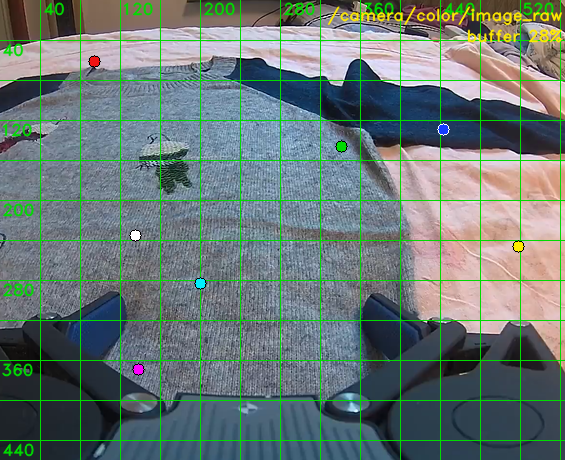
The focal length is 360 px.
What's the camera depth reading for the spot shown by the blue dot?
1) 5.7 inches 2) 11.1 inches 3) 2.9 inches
2

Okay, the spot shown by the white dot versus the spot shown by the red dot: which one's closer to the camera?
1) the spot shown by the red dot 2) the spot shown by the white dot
2

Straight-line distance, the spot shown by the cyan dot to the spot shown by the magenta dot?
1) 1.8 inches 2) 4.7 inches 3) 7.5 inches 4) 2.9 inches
1

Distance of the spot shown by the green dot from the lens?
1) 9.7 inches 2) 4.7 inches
1

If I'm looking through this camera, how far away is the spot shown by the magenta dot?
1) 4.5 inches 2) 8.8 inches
1

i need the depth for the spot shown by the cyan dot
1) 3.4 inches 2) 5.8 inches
2

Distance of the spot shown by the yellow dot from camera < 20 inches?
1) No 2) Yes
2

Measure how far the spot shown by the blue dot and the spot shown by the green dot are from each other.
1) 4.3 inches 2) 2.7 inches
1

